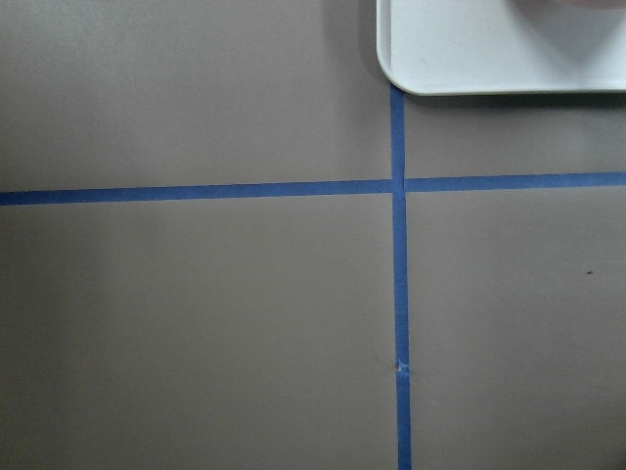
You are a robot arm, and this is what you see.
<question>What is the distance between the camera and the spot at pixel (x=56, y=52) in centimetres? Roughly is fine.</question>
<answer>34</answer>
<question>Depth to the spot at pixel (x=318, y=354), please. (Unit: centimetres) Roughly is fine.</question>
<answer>34</answer>
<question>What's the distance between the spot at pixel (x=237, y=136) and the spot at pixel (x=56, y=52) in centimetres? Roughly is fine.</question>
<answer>15</answer>
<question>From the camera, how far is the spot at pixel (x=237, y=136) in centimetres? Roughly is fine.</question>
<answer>34</answer>
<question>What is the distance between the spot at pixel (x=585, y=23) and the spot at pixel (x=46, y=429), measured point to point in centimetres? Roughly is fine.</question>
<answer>50</answer>
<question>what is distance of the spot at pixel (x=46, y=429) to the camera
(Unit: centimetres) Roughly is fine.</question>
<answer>35</answer>
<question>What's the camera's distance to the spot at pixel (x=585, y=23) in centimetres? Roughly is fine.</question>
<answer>32</answer>
